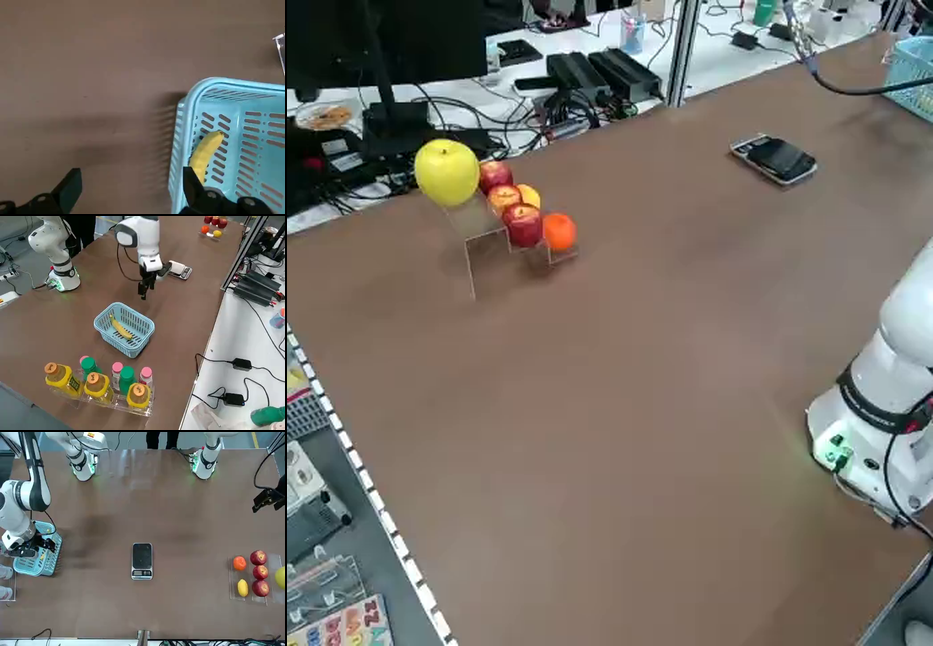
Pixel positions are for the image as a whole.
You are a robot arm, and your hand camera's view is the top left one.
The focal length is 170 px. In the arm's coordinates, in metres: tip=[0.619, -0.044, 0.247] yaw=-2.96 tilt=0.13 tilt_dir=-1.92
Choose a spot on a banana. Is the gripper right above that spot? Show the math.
Banana: pixel (206, 149)
Spot straight below the gripper: (133, 131)
Gap right in the image ≈ 0.151 m
Gap up in the image ≈ -0.033 m
Image right, in the arm's axes = (cos(yaw), sin(yaw)) = (cos(-2.96), sin(-2.96)) = (-0.984, -0.181)
Image up, in the arm's axes = (-sin(yaw), cos(yaw)) = (0.181, -0.984)
Move = gap right × image right + gap up × image up = 0.151 × (-0.984, -0.181) + (-0.033) × (0.181, -0.984) = (-0.155, 0.005) m
Goal = tip + move = (0.619, -0.044) + (-0.155, 0.005) = (0.464, -0.039) m
Length of the move = √((-0.155)² + 0.005²) = 0.155 m
Lined up (within 0.02 m)? 0.155 ≥ 0.02, so no
